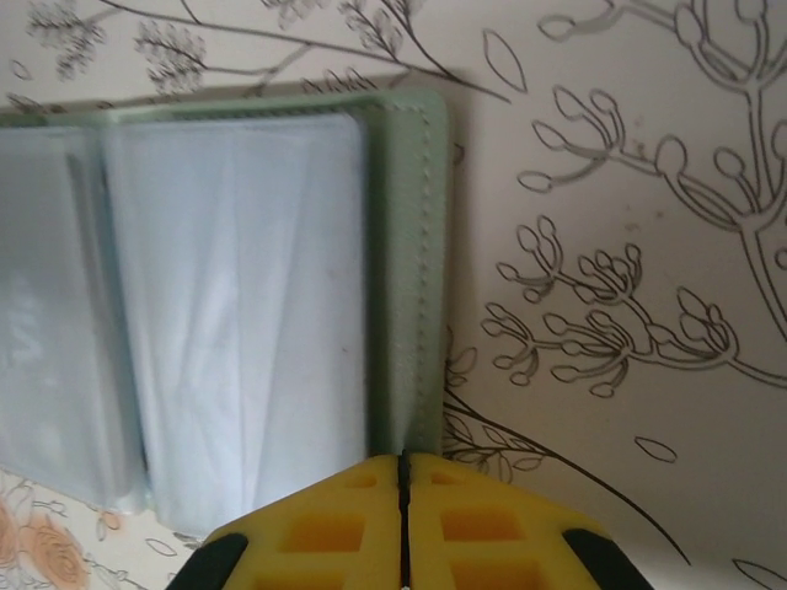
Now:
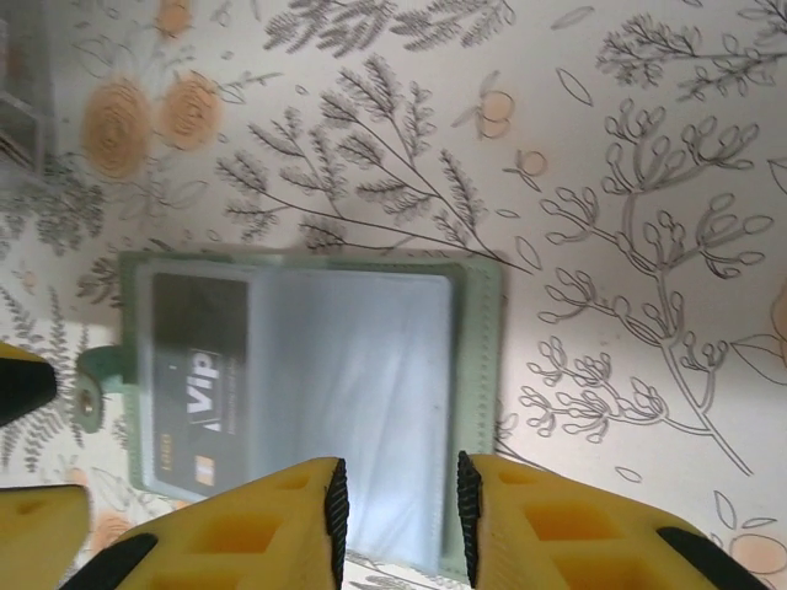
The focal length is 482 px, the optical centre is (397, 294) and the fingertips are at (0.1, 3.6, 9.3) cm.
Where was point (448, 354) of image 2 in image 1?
[361, 257]
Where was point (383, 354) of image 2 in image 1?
[259, 263]
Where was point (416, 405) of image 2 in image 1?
[314, 345]
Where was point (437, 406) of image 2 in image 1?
[344, 346]
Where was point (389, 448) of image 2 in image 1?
[280, 413]
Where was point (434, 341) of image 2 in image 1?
[336, 236]
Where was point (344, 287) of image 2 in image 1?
[197, 151]
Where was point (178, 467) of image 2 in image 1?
[24, 441]
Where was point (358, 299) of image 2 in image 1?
[217, 172]
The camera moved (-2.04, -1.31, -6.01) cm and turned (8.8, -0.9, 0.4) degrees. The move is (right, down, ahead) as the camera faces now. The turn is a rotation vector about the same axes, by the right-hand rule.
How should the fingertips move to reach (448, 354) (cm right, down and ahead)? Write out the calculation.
In image 1: (361, 257)
Lens distortion: small
Without the rotation = (361, 257) rotated by (-8.8, 0.9, -0.4) degrees = (369, 331)
Disparity in x = 369 - 448 = -79 px
Pixels from centre = 369 - 397 = -28 px
Depth = (focal length × move right - pixels from centre × move ahead) / disparity = (482 × (-2.04) - (-28) × (-6.01)) / (-79) = (-983.28 - 168.28) / (-79) = -1151.56 / (-79) = 14.6 cm
Right of the camera = (x - centre x) × depth / focal length = (448 - 397) × 14.6 / 482 = 1.5 cm
Down from the camera = (y - centre y) × depth / focal length = (354 - 294) × 14.6 / 482 = 1.8 cm
From the fingertips = (right, down, depth) - fingertips = (1.5, 1.8, 14.6) - (0.1, 3.6, 9.3) = (1.4, -1.8, 5.3) cm
Between the fingers? no
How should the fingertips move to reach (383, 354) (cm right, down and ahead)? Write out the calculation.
In image 1: (259, 263)
Lens distortion: small
Without the rotation = (259, 263) rotated by (-8.8, 0.9, -0.4) degrees = (267, 338)
Disparity in x = 267 - 383 = -116 px
Pixels from centre = 267 - 397 = -130 px
Depth = (focal length × move right - pixels from centre × move ahead) / disparity = (482 × (-2.04) - (-130) × (-6.01)) / (-116) = (-983.28 - 781.3) / (-116) = -1764.58 / (-116) = 15.2 cm
Right of the camera = (x - centre x) × depth / focal length = (383 - 397) × 15.2 / 482 = -0.4 cm
Down from the camera = (y - centre y) × depth / focal length = (354 - 294) × 15.2 / 482 = 1.9 cm
From the fingertips = (right, down, depth) - fingertips = (-0.4, 1.9, 15.2) - (0.1, 3.6, 9.3) = (-0.5, -1.7, 5.9) cm
Between the fingers? no
